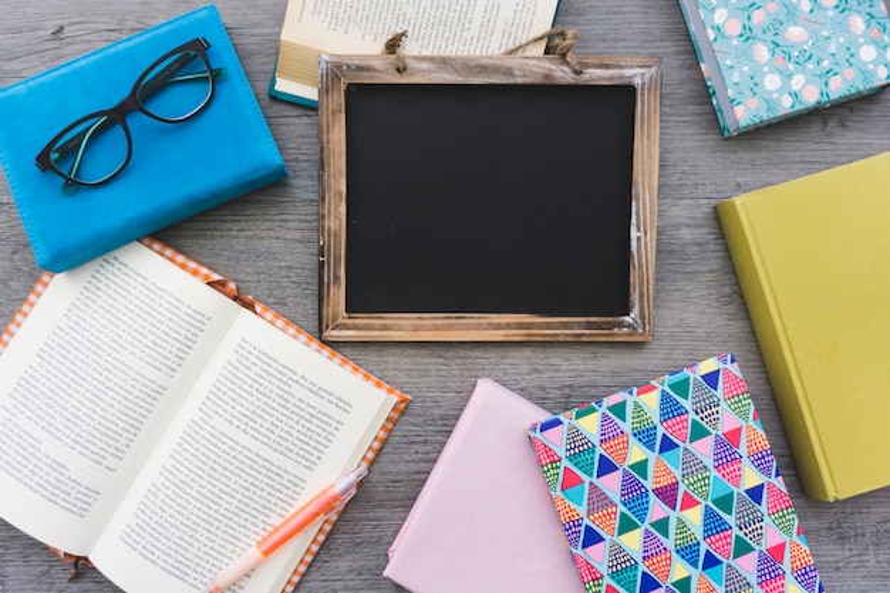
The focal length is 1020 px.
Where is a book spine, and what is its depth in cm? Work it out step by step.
Position in the image: (776, 351)
Edge pixels: (728, 201), (825, 499)
Apparent size = sqrt((825 - 728)**2 + (499 - 201)**2) = 313 px
True size ~ 22.8 cm
Distance from the camera = focal length * true size / apparent size = 1020 * 22.8 / 313 = 74.3 cm
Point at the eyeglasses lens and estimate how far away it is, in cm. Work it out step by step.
Position in the image: (91, 150)
Edge pixels: (56, 167), (125, 134)
Apparent size = sqrt((125 - 56)**2 + (167 - 134)**2) = 76 px
True size ~ 5.4 cm
Distance from the camera = focal length * true size / apparent size = 1020 * 5.4 / 76 = 72.5 cm
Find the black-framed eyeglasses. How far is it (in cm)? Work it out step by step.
Position in the image: (110, 127)
Edge pixels: (54, 172), (208, 60)
Apparent size = sqrt((208 - 54)**2 + (172 - 60)**2) = 190 px
True size ~ 13.4 cm
Distance from the camera = focal length * true size / apparent size = 1020 * 13.4 / 190 = 71.9 cm
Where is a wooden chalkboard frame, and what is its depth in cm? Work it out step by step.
Position in the image: (475, 76)
Edge pixels: (322, 206), (657, 189)
Apparent size = sqrt((657 - 322)**2 + (206 - 189)**2) = 335 px
True size ~ 24.2 cm
Distance from the camera = focal length * true size / apparent size = 1020 * 24.2 / 335 = 73.7 cm
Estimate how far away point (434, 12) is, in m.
0.743
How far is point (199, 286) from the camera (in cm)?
74.4
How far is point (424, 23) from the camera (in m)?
0.743
